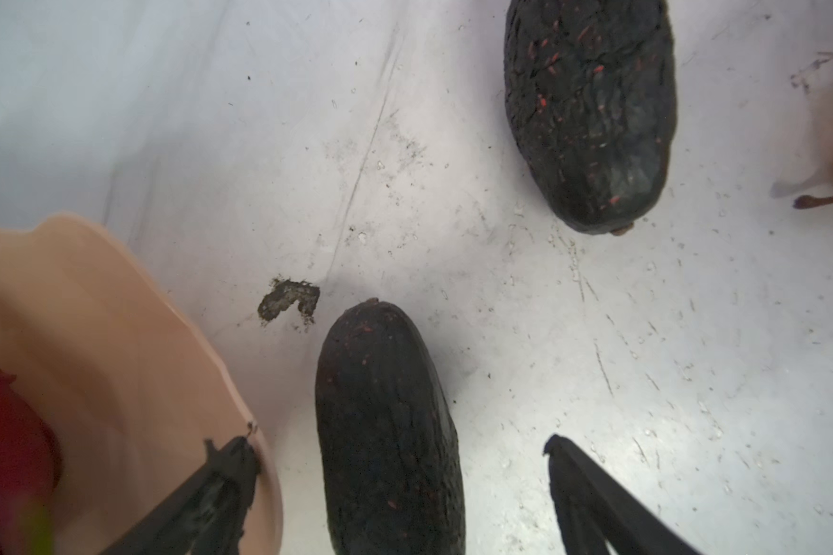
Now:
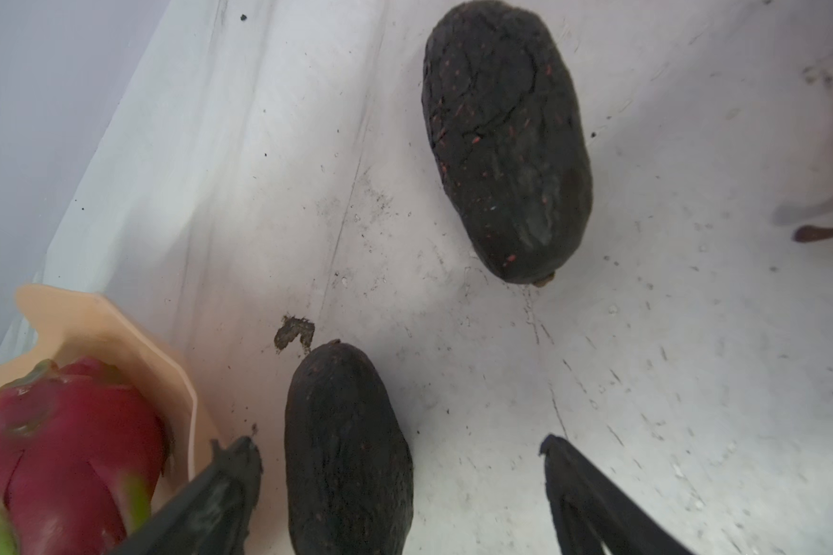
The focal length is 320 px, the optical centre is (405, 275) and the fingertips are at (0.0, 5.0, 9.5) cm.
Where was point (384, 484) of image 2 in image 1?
[453, 457]
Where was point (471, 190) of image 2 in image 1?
[578, 125]
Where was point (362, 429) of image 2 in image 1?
[429, 396]
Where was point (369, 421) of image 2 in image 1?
[432, 388]
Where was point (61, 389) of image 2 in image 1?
out of view
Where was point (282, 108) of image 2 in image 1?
[276, 25]
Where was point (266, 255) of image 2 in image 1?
[247, 203]
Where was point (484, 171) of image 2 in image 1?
[601, 104]
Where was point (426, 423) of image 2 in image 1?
[464, 391]
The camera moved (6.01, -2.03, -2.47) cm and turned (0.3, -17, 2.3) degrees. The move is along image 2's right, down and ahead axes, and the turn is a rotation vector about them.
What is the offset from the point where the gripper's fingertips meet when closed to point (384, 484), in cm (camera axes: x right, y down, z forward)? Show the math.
In image 1: (453, 457)
Lens distortion: small
Without the rotation = (453, 457) rotated by (-0.3, 17, -2.3) degrees = (567, 473)
Shift in x = 567 - 384 = 183 px
Pixels from centre = 567 - 405 = 162 px
Depth = (focal length · move right - pixels from centre · move ahead) / shift = (320 · 6.01 - 162 · (-2.47)) / 183 = (1923.2 - (-400.14)) / 183 = 2323.34 / 183 = 12.7 cm
Right of the camera ≈ -0.9 cm
Down from the camera ≈ 7.8 cm
From the fingertips = (right, down, depth) - fingertips = (-0.9, 7.8, 12.7) - (0.0, 5.0, 9.5) = (-0.9, 2.8, 3.2) cm
Between the fingers? no
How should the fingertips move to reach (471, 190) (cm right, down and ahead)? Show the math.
In image 1: (578, 125)
Lens distortion: small
Without the rotation = (578, 125) rotated by (-0.3, 17, -2.3) degrees = (720, 79)
Shift in x = 720 - 471 = 249 px
Pixels from centre = 720 - 405 = 315 px
Depth = (focal length · move right - pixels from centre · move ahead) / shift = (320 · 6.01 - 315 · (-2.47)) / 249 = (1923.2 - (-778.05)) / 249 = 2701.25 / 249 = 10.8 cm
Right of the camera ≈ 2.2 cm
Down from the camera ≈ -2.7 cm
From the fingertips = (right, down, depth) - fingertips = (2.2, -2.7, 10.8) - (0.0, 5.0, 9.5) = (2.2, -7.7, 1.3) cm
Between the fingers? no
